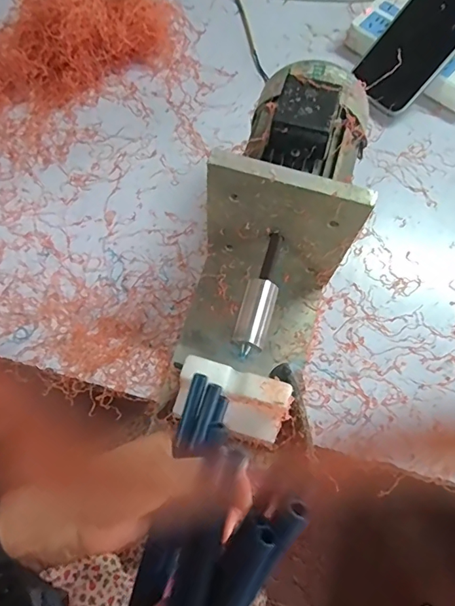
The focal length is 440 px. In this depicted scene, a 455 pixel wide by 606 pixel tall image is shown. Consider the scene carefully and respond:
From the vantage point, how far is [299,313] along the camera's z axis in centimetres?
39.4

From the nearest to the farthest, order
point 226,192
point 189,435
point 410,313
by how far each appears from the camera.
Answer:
point 189,435, point 226,192, point 410,313

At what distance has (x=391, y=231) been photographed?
443 mm

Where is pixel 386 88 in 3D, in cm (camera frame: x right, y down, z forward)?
(17.3, -23.3, 48.8)

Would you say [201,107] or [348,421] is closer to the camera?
[348,421]

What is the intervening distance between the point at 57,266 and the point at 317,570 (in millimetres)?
940

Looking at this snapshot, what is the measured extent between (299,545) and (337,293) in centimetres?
80.7

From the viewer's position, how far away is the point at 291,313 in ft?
1.292

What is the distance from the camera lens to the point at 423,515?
3.361ft

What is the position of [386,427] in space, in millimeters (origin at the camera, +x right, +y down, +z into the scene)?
(135, 106, 372)

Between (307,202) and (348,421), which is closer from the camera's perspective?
(307,202)

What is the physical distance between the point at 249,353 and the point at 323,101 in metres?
0.187

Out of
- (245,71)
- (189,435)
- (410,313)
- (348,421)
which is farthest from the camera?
(245,71)

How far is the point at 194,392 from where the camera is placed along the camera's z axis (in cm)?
29.4

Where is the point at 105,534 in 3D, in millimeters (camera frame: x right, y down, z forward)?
(-75, 143, 268)

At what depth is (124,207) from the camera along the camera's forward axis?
0.441 meters

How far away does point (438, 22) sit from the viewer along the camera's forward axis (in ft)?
1.536

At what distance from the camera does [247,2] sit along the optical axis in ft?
1.831

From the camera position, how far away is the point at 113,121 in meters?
0.479

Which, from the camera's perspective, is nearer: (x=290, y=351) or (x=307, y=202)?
(x=307, y=202)

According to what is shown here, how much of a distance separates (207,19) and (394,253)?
36.4cm

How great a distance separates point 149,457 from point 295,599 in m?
0.930

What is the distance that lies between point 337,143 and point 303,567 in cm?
97.2
